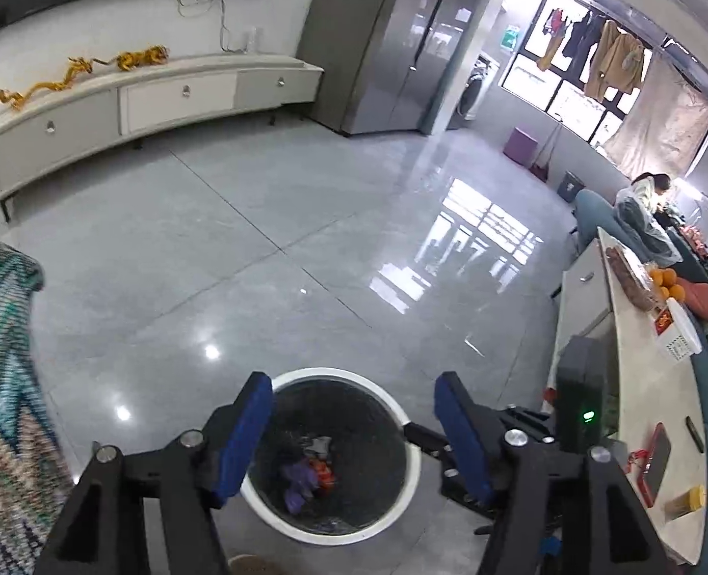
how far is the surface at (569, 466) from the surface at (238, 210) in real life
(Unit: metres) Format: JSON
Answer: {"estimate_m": 1.135}
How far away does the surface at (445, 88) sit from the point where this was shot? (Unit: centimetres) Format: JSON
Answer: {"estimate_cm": 205.6}
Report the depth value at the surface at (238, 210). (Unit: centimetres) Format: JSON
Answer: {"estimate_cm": 104.2}
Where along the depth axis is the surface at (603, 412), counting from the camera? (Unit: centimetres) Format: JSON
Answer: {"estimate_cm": 11.4}
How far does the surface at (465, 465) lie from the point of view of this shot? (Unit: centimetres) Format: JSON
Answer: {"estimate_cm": 7.9}
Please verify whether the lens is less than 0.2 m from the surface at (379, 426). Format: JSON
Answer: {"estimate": false}
